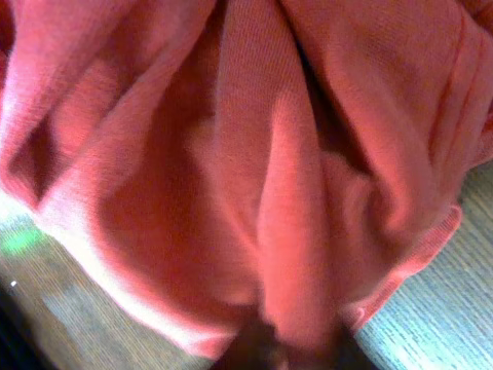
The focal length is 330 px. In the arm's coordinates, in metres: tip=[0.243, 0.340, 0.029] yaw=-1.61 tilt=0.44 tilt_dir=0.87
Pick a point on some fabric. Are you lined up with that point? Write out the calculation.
Fabric: at (245, 139)
Spot straight below the gripper: (328, 257)
Offset right in the picture ≈ -0.010 m
Offset up in the picture ≈ 0.047 m
Picture right, in the arm's axes = (cos(yaw), sin(yaw)) = (cos(-1.61), sin(-1.61)) = (-0.039, -0.999)
Picture up, in the arm's axes = (-sin(yaw), cos(yaw)) = (0.999, -0.039)
Move = offset right × picture right + offset up × picture up = -0.010 × (-0.039, -0.999) + 0.047 × (0.999, -0.039) = (0.047, 0.008) m
Goal = tip + move = (0.243, 0.340) + (0.047, 0.008) = (0.290, 0.348) m
Distance to move = √(0.047² + 0.008²) = 0.048 m
Lined up (within 0.02 m)? 0.048 ≥ 0.02, so no
